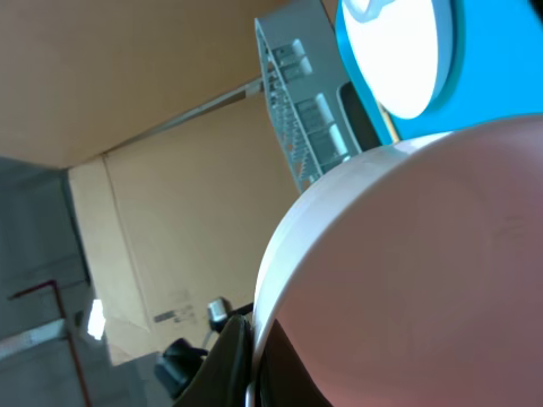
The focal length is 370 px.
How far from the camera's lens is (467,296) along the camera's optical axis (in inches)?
5.55

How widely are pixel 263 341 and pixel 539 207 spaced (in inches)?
4.12

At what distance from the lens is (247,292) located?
1158 mm

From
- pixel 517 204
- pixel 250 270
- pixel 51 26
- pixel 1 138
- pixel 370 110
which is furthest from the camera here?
pixel 250 270

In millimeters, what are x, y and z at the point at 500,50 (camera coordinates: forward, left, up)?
(257, -157, 105)

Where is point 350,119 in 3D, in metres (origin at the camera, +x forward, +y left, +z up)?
(0.552, -0.116, 0.125)

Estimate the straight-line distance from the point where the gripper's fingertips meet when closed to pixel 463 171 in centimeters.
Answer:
8.3

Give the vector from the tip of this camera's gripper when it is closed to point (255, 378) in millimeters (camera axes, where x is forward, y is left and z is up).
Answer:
(-23, -2, 0)

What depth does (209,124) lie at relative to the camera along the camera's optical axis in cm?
120.4

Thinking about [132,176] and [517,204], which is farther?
[132,176]

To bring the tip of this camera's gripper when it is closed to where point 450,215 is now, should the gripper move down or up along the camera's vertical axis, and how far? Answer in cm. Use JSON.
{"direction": "up", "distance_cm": 3.0}

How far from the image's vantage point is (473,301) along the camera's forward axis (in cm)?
14.1

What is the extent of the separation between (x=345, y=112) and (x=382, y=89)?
12.8 cm

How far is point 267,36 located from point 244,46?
28.3 cm

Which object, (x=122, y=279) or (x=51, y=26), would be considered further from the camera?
(x=122, y=279)

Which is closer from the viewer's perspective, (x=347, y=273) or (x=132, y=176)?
(x=347, y=273)

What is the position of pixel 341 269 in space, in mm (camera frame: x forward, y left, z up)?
(128, -24, -23)

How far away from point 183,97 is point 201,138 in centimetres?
27.3

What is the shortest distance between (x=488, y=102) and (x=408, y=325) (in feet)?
0.741

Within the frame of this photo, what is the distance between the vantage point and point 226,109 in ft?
3.958

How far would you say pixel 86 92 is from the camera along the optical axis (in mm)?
739

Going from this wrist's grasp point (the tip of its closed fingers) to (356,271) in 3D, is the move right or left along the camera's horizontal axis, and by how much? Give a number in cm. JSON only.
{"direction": "right", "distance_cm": 3.5}

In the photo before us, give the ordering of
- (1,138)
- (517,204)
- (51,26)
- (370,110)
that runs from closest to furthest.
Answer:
1. (517,204)
2. (370,110)
3. (51,26)
4. (1,138)

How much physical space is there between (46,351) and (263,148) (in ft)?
7.614

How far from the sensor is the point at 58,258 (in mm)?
2554

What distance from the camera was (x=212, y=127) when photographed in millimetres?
1203

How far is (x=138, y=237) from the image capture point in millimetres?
1190
